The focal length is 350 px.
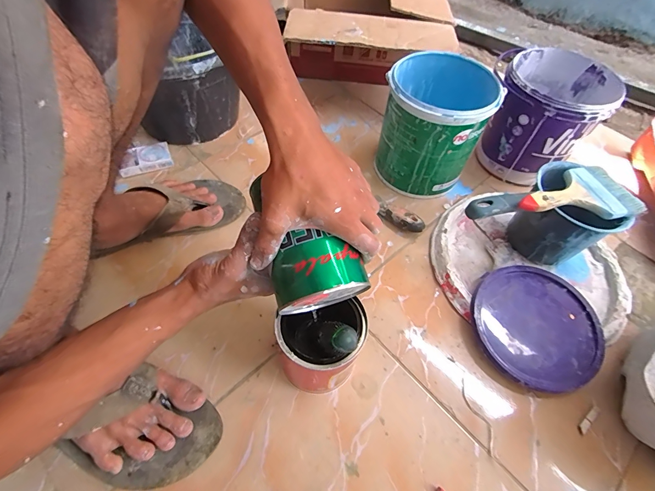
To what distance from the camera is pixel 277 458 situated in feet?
1.387

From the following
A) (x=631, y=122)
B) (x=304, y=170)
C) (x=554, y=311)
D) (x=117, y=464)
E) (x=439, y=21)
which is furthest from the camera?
(x=631, y=122)

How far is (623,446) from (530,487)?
0.475 ft

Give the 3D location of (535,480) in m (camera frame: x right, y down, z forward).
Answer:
(0.255, 0.288, 0.428)

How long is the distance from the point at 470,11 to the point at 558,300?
1.178m

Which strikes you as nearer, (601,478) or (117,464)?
(117,464)

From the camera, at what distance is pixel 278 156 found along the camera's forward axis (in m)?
0.301

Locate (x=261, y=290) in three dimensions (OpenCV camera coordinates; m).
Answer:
(-0.074, 0.051, 0.391)

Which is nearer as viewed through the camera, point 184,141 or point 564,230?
point 564,230

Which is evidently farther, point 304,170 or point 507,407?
point 507,407

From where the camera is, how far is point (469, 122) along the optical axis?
20.97 inches

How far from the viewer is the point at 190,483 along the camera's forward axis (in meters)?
0.402

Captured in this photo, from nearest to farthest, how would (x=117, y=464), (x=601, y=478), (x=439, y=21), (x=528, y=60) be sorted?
1. (x=117, y=464)
2. (x=601, y=478)
3. (x=528, y=60)
4. (x=439, y=21)

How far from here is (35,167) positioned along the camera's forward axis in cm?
14.3

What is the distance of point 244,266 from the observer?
1.163 feet

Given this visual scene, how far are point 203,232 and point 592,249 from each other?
2.233 ft

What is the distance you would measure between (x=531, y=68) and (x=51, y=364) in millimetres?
875

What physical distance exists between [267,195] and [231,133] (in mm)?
495

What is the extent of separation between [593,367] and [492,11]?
1.296 meters

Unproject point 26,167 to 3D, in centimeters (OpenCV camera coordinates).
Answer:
(-12.2, -3.1, 14.1)

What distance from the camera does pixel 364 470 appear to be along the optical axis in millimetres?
423

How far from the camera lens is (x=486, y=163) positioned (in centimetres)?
72.7

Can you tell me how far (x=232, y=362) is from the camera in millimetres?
484
